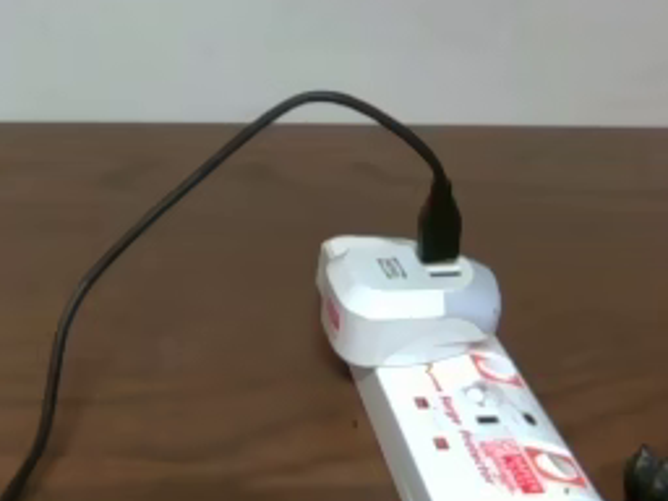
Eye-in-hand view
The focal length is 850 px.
> Figure out whether the spot at pixel (598, 123) or the spot at pixel (1, 444) is nearer the camera.
The spot at pixel (1, 444).
> What's the camera's distance to the spot at pixel (113, 82)? No need to be exact.
~23 inches.
> what is distance of the spot at pixel (241, 202) to the camera
No need to be exact.
~21 inches.
> What's the distance to the spot at pixel (95, 481) from the camera position? No need to be exact.
~12 inches.
> How far is the spot at pixel (536, 491) from me, looking through this camera? No need to be exact.
~12 inches.
